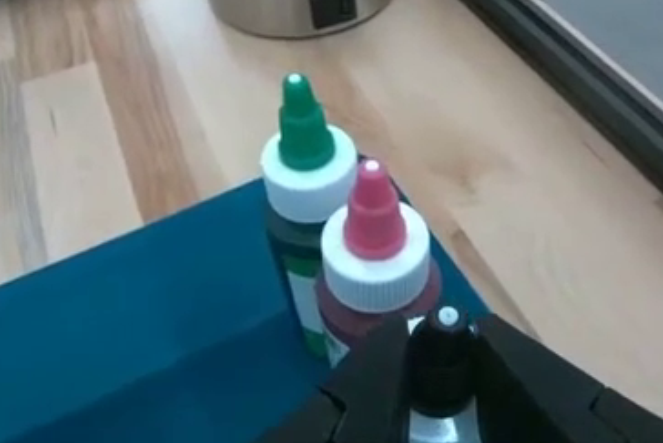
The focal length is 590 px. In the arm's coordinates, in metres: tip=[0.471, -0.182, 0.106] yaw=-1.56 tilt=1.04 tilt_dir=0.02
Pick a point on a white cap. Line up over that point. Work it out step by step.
White cap: at (445, 438)
Going straight down, the gripper lands at: (439, 334)
Offset right in the picture ≈ 0.002 m
Offset up in the picture ≈ -0.015 m
Picture right, in the arm's axes = (cos(yaw), sin(yaw)) = (cos(-1.56), sin(-1.56)) = (0.011, -1.000)
Picture up, in the arm's axes = (-sin(yaw), cos(yaw)) = (1.000, 0.011)
Move = offset right * picture right + offset up * picture up = 0.002 * (0.011, -1.000) + (-0.015) * (1.000, 0.011) = (-0.015, -0.002) m
New position = tip + move = (0.471, -0.182) + (-0.015, -0.002) = (0.456, -0.184) m
Distance to move = sqrt((-0.015)^2 + (-0.002)^2) = 0.015 m
Already lined up (within 0.02 m)? 0.015 < 0.02, so yes
